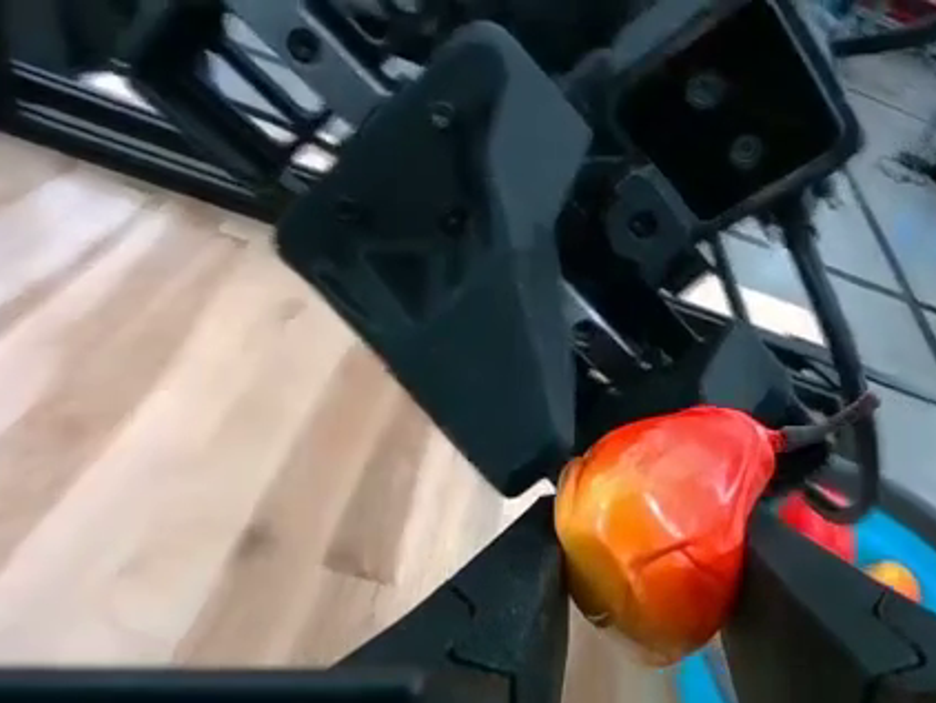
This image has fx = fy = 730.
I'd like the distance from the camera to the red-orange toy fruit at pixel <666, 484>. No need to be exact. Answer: It's 9 centimetres away.
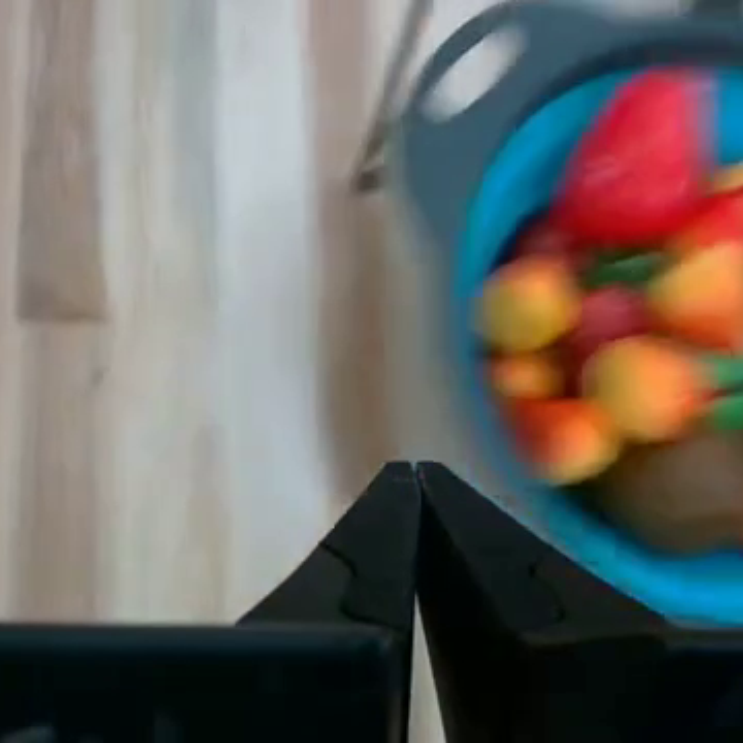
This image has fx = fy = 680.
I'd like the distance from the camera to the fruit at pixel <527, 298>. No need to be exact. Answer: It's 22 centimetres away.
